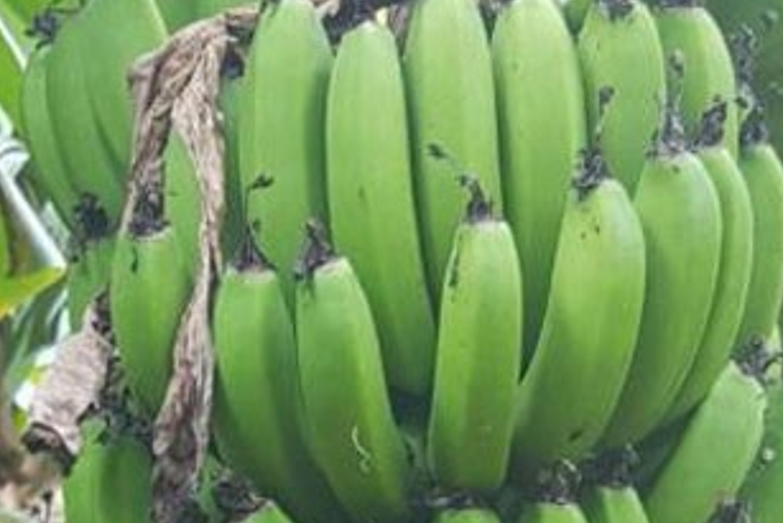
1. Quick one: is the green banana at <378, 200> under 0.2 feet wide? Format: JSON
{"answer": true}
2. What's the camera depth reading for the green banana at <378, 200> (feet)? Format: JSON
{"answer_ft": 4.1}
